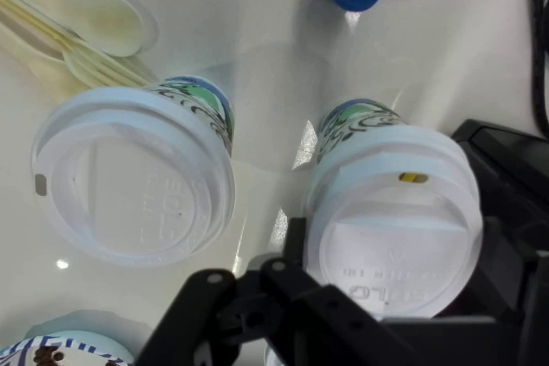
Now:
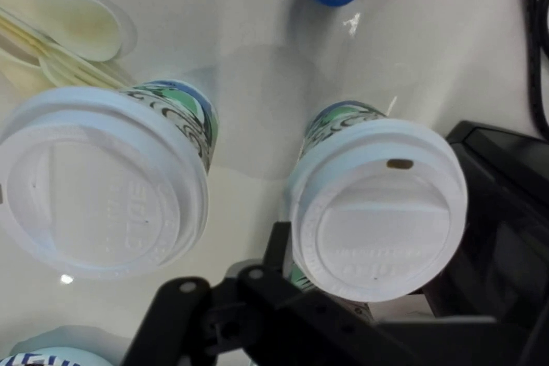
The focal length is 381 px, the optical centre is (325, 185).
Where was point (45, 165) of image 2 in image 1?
[87, 161]
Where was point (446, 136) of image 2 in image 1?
[452, 134]
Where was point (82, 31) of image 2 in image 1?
[106, 28]
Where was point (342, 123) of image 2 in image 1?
[360, 123]
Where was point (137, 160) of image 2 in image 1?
[174, 157]
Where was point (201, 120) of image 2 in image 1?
[222, 116]
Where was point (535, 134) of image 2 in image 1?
[537, 133]
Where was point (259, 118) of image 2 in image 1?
[273, 113]
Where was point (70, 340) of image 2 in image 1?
[84, 324]
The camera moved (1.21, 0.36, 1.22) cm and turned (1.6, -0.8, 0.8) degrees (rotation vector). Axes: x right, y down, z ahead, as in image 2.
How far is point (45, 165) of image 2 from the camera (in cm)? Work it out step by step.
Match in image 1: (87, 161)
Lens distortion: small
With the camera's turn undone = (87, 161) rotated by (-1.6, 0.8, -0.8) degrees = (94, 175)
Shift in x = 94 - 45 = 49 px
Pixels from centre = 94 - 325 = -231 px
Depth = (focal length · move right - pixels from centre · move ahead) / shift = (381 · 1.21 - (-231) · 1.22) / 49 = (461.01 - (-281.82)) / 49 = 742.83 / 49 = 15.2 cm
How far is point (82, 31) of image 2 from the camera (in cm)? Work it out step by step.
Match in image 1: (106, 28)
Lens distortion: small
With the camera's turn undone = (106, 28) rotated by (-1.6, 0.8, -0.8) degrees = (113, 44)
Shift in x = 113 - 82 = 31 px
Pixels from centre = 113 - 325 = -212 px
Depth = (focal length · move right - pixels from centre · move ahead) / shift = (381 · 1.21 - (-212) · 1.22) / 31 = (461.01 - (-258.64)) / 31 = 719.65 / 31 = 23.2 cm
